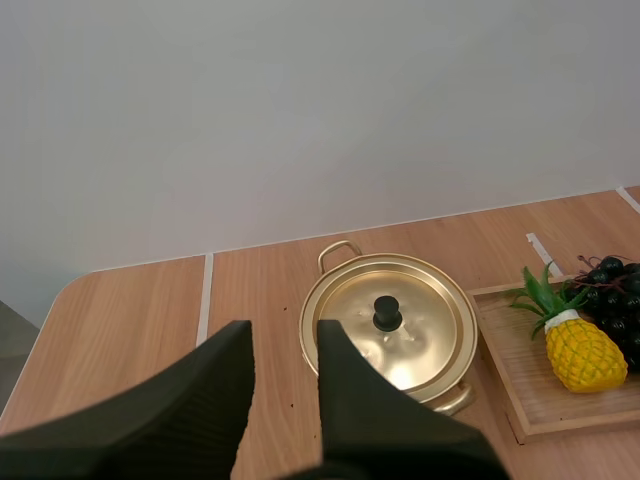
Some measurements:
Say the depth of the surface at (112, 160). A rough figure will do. approximately 44 cm
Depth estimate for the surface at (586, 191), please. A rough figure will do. approximately 57 cm
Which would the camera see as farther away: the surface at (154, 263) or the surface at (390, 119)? the surface at (154, 263)
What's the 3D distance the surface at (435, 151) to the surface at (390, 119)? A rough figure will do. approximately 8 cm
